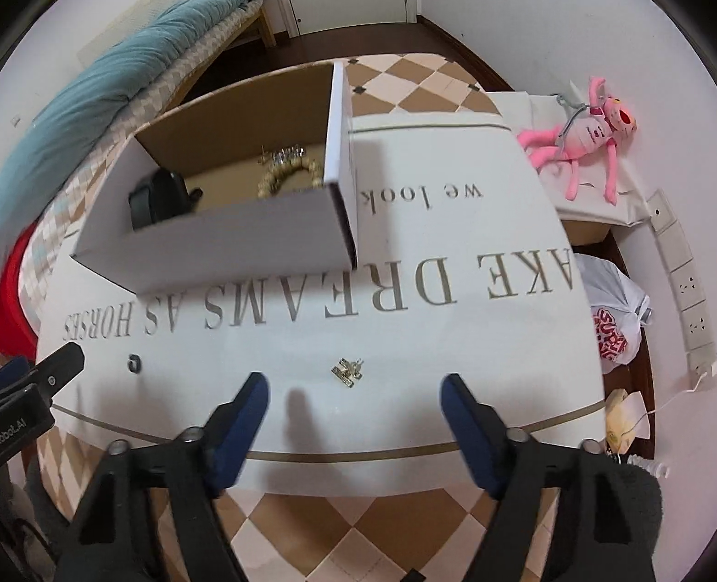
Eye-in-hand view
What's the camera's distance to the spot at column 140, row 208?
Around 14.5 centimetres.
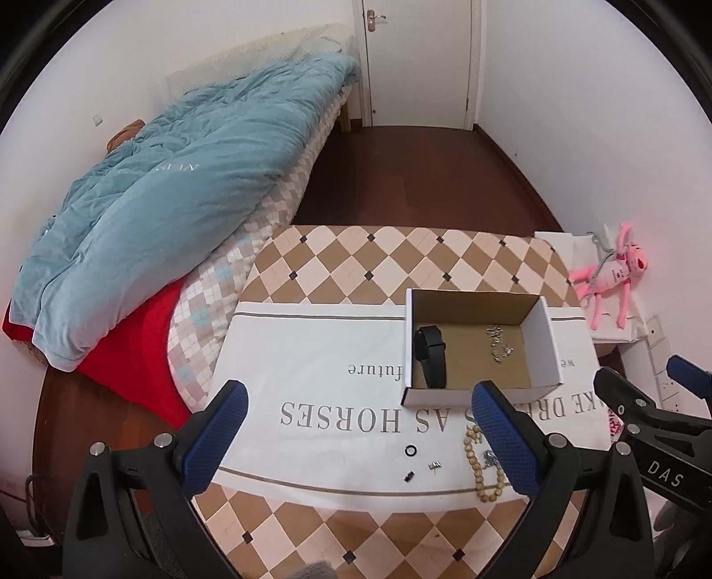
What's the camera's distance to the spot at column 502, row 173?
Around 143.4 centimetres.
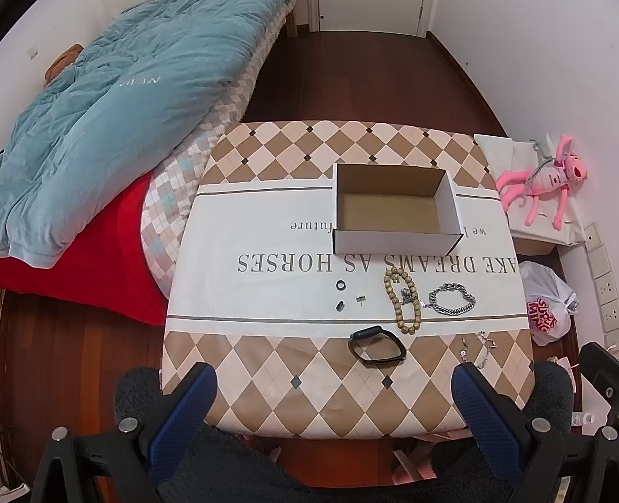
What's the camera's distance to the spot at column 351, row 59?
Around 153.6 centimetres.
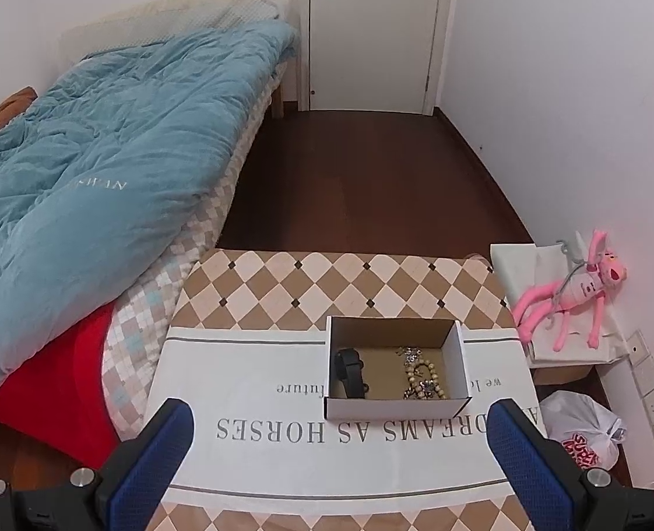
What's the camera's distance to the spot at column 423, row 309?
Around 57.3 centimetres.
